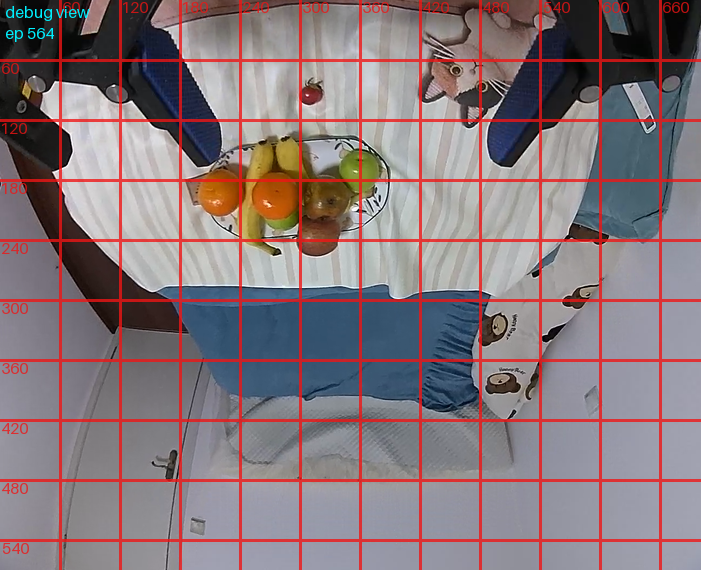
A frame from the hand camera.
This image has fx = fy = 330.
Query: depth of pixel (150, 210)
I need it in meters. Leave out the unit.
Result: 0.437
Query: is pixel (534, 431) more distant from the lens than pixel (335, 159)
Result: Yes
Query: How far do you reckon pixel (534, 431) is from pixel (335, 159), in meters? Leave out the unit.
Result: 1.449
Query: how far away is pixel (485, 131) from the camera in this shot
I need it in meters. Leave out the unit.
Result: 0.372
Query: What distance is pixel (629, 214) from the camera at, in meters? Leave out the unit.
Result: 0.642
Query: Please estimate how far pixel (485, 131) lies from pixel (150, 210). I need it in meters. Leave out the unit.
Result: 0.500
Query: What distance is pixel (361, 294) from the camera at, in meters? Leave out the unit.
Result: 1.077
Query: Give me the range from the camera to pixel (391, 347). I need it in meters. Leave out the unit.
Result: 1.288
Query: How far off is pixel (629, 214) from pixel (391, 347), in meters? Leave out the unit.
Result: 0.971
